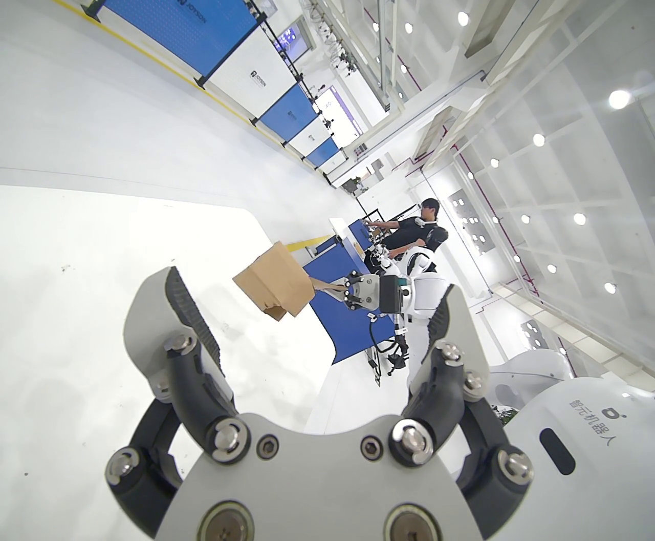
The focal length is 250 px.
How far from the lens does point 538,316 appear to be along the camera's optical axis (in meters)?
5.815

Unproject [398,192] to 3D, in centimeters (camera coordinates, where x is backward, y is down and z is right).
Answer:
(-675.3, -235.3, 222.3)

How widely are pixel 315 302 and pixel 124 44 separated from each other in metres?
2.880

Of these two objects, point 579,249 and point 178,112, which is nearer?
point 178,112

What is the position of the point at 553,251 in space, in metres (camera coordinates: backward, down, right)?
(-5.406, -0.595, 5.477)

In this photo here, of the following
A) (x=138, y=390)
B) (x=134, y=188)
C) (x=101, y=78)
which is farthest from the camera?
(x=101, y=78)

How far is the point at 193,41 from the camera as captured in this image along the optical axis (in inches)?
97.44

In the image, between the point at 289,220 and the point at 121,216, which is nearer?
the point at 121,216

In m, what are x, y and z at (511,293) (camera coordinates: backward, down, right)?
(-6.440, 0.447, 5.231)

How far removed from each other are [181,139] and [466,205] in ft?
22.828

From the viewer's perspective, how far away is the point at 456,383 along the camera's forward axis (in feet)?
0.236

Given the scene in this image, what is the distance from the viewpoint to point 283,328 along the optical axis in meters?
0.670

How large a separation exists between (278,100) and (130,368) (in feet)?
15.692

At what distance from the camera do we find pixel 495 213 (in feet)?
21.267

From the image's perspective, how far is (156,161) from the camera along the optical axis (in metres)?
1.614

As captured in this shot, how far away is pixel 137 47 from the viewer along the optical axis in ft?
6.888

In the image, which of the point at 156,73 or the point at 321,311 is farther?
the point at 156,73

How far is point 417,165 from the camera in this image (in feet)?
22.084

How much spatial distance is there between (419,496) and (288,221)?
3.304m

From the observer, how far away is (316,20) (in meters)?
4.954

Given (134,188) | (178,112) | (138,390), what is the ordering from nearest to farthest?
(138,390) → (134,188) → (178,112)

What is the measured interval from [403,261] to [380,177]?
5162 mm

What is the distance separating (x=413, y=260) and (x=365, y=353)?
4.573 feet
